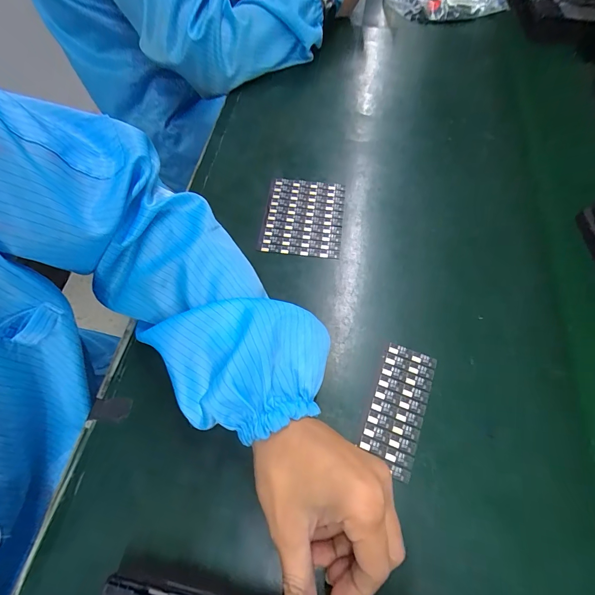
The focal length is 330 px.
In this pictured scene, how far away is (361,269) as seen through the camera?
0.319 m

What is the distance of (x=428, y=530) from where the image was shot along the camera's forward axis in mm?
226

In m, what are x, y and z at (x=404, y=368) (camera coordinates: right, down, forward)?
(0.090, 0.060, 0.273)

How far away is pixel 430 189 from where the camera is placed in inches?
14.55

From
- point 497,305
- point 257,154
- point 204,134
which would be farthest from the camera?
point 204,134

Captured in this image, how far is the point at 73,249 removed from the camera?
20.8 centimetres

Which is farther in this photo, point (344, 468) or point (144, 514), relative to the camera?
point (144, 514)

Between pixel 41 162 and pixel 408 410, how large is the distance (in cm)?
30.3

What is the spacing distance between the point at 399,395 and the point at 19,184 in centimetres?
28.9

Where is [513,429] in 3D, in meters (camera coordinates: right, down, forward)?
(0.164, 0.100, 0.247)

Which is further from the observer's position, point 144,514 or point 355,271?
point 355,271

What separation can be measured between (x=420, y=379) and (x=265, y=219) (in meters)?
0.215

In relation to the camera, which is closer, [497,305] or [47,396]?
[47,396]

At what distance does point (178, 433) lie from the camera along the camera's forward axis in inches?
10.10

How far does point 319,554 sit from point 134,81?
0.734 m

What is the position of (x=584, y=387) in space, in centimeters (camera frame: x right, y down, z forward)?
(23.8, 7.5, 26.9)

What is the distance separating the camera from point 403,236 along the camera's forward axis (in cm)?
33.3

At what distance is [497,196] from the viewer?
1.170 feet

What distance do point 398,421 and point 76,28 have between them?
76.2cm

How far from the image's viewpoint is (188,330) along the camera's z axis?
22.6 cm

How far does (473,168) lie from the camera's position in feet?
1.245

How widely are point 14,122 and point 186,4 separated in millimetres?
308

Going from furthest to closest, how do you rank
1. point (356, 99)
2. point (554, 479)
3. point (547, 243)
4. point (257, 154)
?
point (356, 99)
point (257, 154)
point (547, 243)
point (554, 479)
